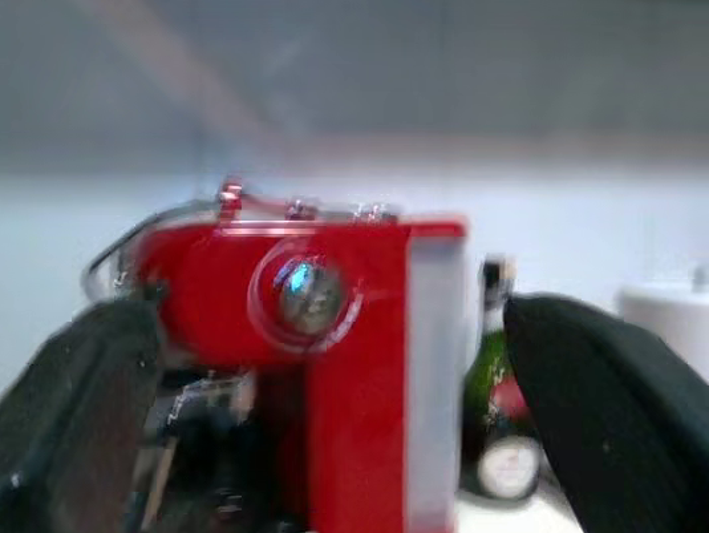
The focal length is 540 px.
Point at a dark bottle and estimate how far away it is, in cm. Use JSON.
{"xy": [501, 449], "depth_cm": 52.1}
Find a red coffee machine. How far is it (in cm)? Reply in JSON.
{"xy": [329, 307], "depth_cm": 36.2}
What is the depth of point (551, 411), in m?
0.085
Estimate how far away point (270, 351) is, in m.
0.362
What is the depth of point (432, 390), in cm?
39.4
